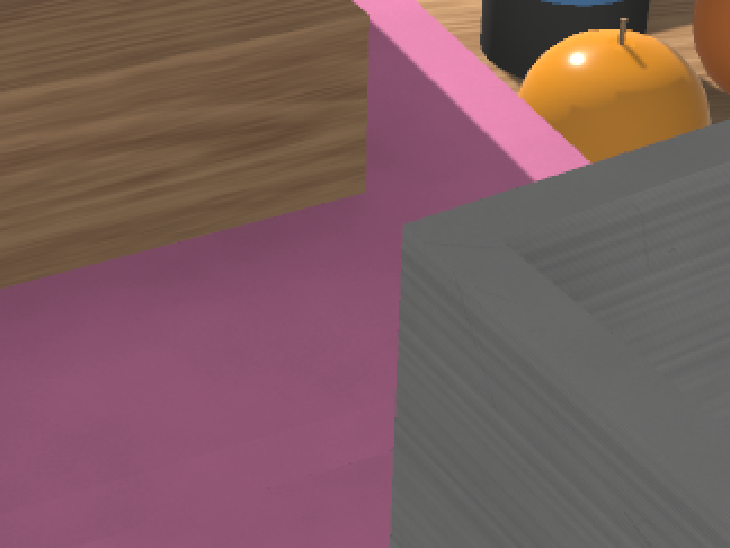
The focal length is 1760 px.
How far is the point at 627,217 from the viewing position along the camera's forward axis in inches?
11.79

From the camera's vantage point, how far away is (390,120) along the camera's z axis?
0.47 meters

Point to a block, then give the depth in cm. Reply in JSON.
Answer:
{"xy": [93, 120], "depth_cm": 38.7}

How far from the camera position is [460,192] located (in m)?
0.44

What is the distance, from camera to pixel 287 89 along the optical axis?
0.41 m

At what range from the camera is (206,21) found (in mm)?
402
